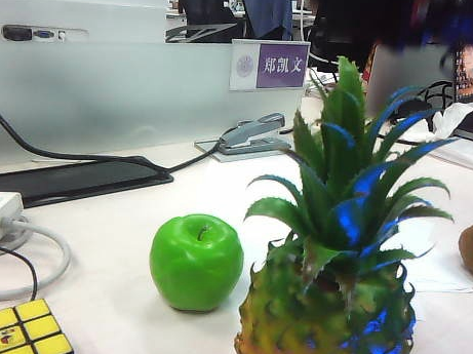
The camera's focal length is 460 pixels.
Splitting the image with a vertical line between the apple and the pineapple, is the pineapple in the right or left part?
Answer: Right
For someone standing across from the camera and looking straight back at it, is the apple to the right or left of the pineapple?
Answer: Right
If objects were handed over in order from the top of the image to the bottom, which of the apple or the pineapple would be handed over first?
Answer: The apple
